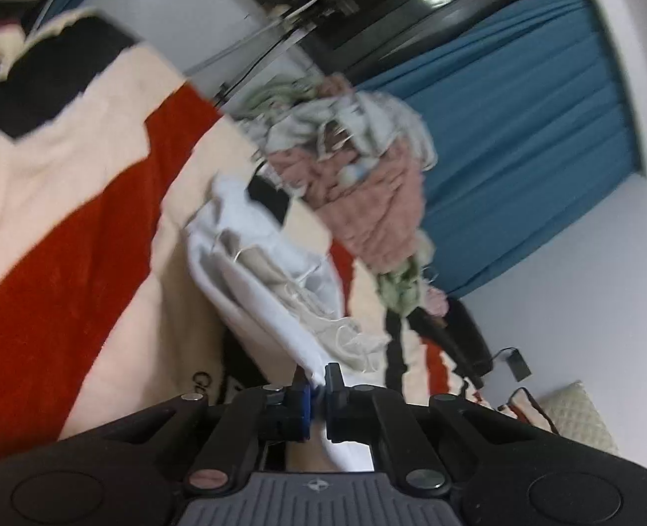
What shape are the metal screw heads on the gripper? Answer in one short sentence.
The screw heads are round.
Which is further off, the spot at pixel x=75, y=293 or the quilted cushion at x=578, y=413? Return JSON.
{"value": "quilted cushion at x=578, y=413"}
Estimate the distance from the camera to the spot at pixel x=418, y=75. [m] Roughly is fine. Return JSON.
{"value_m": 1.5}
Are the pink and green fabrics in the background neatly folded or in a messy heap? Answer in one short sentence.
They are in a messy heap.
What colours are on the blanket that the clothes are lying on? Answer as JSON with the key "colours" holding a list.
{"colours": ["cream", "red", "black"]}
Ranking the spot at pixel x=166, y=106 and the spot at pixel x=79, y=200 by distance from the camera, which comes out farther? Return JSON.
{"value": "spot at pixel x=166, y=106"}
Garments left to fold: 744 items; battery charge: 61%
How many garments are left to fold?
744 items
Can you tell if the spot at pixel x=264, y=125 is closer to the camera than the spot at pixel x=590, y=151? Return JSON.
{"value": true}
